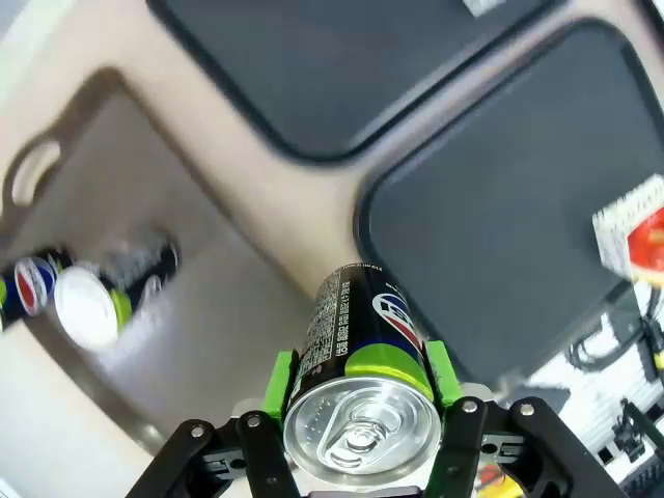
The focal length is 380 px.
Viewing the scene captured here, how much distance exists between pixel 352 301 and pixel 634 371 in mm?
762

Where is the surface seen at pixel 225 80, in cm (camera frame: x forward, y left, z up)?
(27.0, 8.4, 13.8)

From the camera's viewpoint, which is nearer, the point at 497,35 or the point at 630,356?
the point at 497,35

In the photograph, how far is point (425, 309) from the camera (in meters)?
0.33

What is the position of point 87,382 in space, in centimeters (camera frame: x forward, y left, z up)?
(34.9, 27.9, -14.6)

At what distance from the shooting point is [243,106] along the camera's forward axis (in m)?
0.28

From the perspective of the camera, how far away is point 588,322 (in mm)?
341

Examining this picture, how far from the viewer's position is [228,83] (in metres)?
0.27

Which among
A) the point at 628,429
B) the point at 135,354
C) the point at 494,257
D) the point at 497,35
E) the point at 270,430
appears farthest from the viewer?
the point at 628,429

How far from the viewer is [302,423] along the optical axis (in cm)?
11.1

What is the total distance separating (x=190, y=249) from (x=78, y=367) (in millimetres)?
215

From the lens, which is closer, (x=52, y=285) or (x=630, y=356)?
(x=52, y=285)

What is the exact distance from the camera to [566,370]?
54.5 cm

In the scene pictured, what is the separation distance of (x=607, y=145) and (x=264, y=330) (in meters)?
0.38

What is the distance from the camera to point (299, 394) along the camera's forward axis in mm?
111

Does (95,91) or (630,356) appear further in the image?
(630,356)

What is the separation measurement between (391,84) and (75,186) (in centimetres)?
29.8

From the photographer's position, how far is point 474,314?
336 mm

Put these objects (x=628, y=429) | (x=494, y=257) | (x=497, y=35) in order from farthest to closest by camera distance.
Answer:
(x=628, y=429)
(x=494, y=257)
(x=497, y=35)

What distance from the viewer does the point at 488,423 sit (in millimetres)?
100

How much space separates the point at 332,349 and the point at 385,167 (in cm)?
20.4

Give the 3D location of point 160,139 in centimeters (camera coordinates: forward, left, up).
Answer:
(28.4, 14.4, 9.6)

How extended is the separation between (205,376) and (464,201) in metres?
0.30
